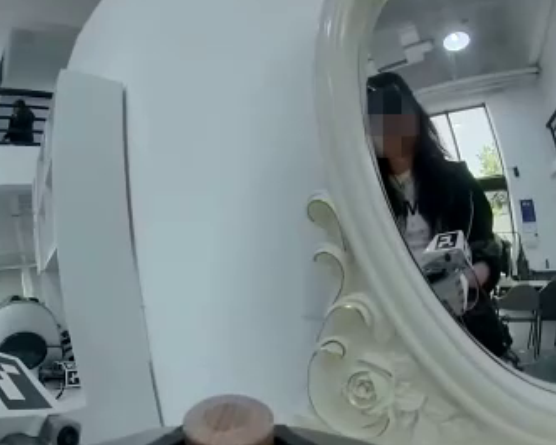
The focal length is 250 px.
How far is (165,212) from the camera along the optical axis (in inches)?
25.04

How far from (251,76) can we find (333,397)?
51.9cm

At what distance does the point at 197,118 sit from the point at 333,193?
0.400 meters

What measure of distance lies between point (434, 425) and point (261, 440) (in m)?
0.267

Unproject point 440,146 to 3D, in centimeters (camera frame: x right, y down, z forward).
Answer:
(18.1, -9.2, 27.7)

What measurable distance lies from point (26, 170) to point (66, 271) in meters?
2.562

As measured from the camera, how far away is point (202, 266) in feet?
1.725

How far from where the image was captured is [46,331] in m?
0.593

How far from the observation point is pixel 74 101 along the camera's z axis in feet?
2.357

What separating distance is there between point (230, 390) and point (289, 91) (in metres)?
0.567

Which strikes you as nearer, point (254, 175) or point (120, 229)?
point (254, 175)

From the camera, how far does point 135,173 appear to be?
774mm

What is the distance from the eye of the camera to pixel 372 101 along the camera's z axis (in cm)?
31.3

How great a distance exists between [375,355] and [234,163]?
38.1cm

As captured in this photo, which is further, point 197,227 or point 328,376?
point 197,227

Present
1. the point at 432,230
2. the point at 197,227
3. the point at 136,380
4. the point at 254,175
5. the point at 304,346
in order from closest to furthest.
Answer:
the point at 432,230 < the point at 304,346 < the point at 254,175 < the point at 197,227 < the point at 136,380

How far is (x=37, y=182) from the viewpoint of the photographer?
1055 millimetres

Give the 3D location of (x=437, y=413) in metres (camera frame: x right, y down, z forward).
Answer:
(0.186, 0.191, 0.207)

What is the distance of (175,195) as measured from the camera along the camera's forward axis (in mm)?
602

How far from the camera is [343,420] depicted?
256 millimetres

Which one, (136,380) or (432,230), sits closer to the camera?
(432,230)

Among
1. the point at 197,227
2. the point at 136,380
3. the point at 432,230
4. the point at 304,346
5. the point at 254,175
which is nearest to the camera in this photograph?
the point at 432,230

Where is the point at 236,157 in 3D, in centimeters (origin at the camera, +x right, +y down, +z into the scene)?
(-7.3, -12.0, 46.6)
